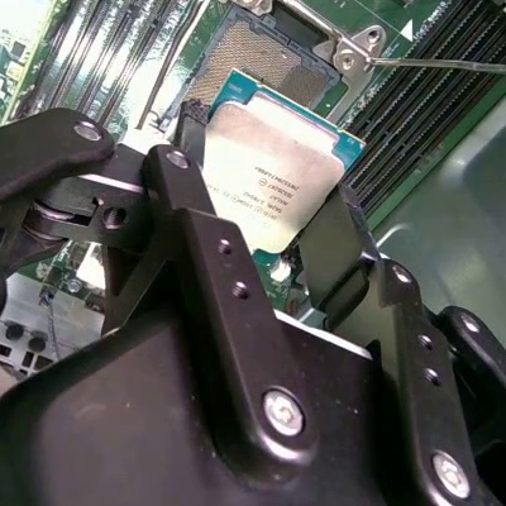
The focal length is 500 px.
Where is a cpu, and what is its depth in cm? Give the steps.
Location: (277, 177)
Edge pixels: (205, 135), (322, 203)
Apparent span = √((322 − 205)² + (203 − 135)²) = 135 px
Actual span ≈ 4.1 cm
Depth = focal length × actual span ÷ apparent span = 500 × 4.1 ÷ 135 = 15.2 cm
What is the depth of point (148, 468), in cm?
5.6
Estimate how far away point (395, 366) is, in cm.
9.0
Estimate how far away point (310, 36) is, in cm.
19.2
